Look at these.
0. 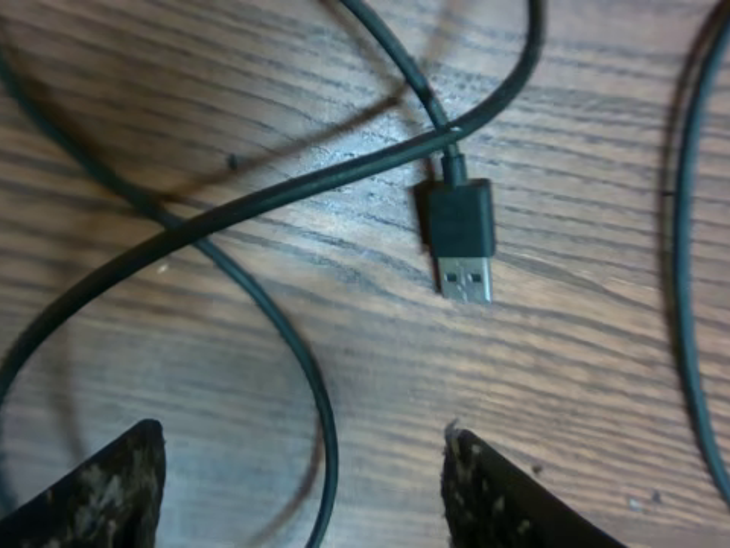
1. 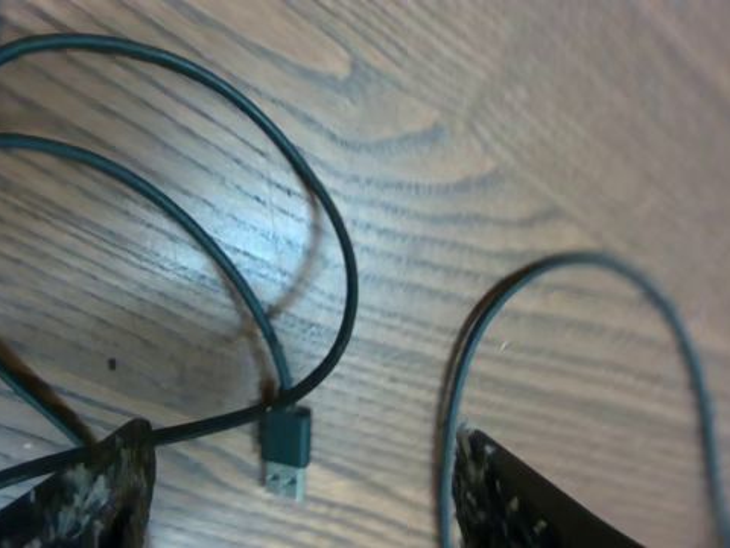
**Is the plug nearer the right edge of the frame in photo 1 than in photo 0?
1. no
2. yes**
1

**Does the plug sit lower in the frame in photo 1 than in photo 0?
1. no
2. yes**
2

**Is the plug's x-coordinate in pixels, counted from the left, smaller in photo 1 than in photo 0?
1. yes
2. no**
1

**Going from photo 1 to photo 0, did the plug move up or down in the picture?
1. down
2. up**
2

